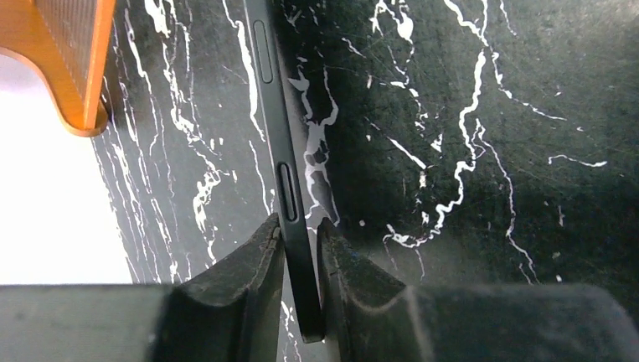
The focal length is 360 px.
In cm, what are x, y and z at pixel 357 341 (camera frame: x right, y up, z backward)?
(0.6, -2.7, -6.1)

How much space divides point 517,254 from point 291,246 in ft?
0.246

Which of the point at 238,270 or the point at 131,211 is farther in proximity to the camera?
the point at 131,211

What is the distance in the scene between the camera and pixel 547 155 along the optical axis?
0.107 metres

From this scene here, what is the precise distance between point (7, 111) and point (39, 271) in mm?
189

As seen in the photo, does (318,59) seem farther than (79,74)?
No

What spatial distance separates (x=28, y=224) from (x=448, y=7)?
492 millimetres

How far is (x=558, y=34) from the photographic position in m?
0.098

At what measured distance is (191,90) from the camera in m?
0.236

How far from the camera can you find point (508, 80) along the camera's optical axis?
0.356 ft

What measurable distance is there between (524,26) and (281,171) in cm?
8.4

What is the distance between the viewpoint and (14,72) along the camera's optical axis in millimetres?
403

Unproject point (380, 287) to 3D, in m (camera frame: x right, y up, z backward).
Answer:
(0.013, -0.023, -0.078)

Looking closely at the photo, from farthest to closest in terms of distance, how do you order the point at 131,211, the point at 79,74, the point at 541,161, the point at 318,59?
the point at 131,211, the point at 79,74, the point at 318,59, the point at 541,161

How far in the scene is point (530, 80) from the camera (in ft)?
0.343

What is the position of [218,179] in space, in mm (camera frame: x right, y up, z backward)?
(-68, 1, -241)

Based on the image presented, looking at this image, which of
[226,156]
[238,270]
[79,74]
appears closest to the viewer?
[238,270]

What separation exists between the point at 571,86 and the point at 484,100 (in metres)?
0.023

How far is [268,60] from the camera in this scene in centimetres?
12.2

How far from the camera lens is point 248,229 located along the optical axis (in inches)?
9.10

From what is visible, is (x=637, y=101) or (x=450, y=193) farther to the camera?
(x=450, y=193)

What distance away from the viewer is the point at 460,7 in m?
0.112

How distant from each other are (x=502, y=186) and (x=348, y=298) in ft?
0.241
